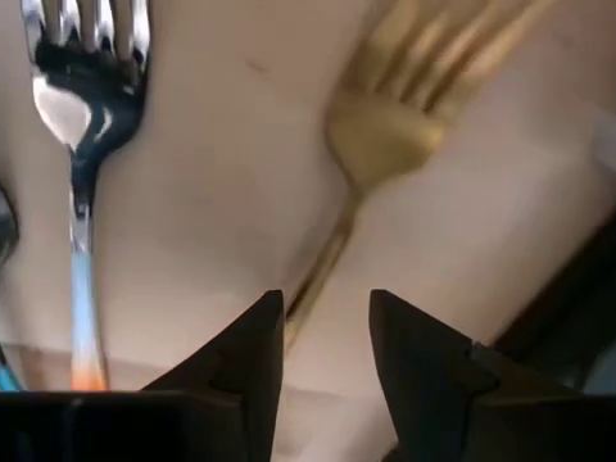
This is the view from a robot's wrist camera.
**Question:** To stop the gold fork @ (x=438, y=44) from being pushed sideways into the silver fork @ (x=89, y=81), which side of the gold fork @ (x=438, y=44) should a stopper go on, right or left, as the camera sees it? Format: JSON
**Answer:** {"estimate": "left"}

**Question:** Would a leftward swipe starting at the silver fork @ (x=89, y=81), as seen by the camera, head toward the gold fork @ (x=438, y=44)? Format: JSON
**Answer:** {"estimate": "no"}

